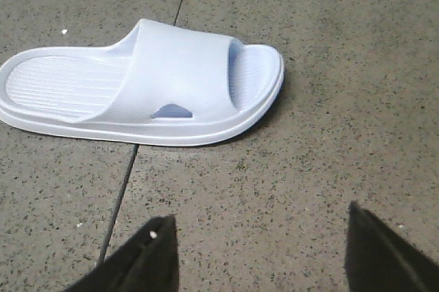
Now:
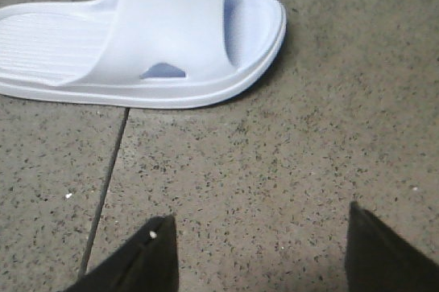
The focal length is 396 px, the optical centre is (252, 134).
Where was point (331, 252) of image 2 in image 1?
[323, 284]
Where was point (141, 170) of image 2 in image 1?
[147, 202]
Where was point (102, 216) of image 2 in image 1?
[110, 245]
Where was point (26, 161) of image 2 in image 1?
[40, 192]
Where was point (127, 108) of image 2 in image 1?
[136, 145]
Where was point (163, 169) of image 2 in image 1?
[168, 202]
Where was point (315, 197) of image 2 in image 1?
[309, 232]
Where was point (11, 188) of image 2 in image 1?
[26, 217]
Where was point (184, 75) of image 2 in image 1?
[190, 115]
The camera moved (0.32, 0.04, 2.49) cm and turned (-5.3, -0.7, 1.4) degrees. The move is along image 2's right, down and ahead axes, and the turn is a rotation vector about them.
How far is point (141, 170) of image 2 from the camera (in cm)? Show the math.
Same point in image 1: (147, 202)
Lens distortion: small
With the camera's turn undone = (147, 202) rotated by (5.3, 0.7, -1.4) degrees = (155, 167)
Parallax in x = 155 - 141 = 14 px
Pixels from centre = 155 - 252 = -97 px
Depth = (focal length * move right - pixels from centre * move ahead) / parallax = (396 * 0.32 - (-97) * 2.49) / 14 = (126.72 - (-241.53)) / 14 = 368.25 / 14 = 26.3 cm
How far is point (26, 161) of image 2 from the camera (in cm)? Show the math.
Same point in image 1: (40, 192)
Lens distortion: small
With the camera's turn undone = (40, 192) rotated by (5.3, 0.7, -1.4) degrees = (49, 160)
Parallax in x = 49 - 26 = 23 px
Pixels from centre = 49 - 252 = -203 px
Depth = (focal length * move right - pixels from centre * move ahead) / parallax = (396 * 0.32 - (-203) * 2.49) / 23 = (126.72 - (-505.47)) / 23 = 632.19 / 23 = 27.5 cm
